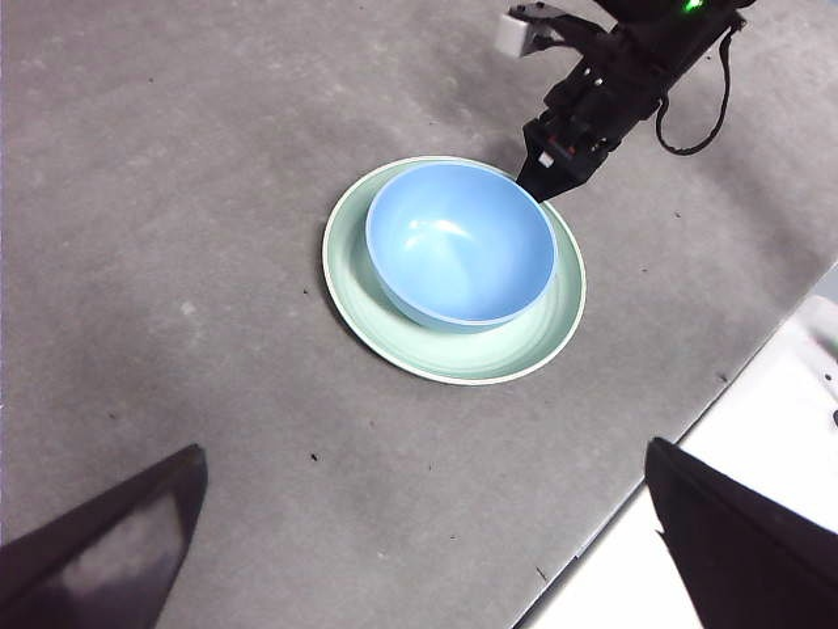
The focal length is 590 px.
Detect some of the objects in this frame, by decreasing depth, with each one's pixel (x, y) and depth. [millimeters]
- blue bowl: [453, 245]; 474 mm
- light green plate: [515, 349]; 437 mm

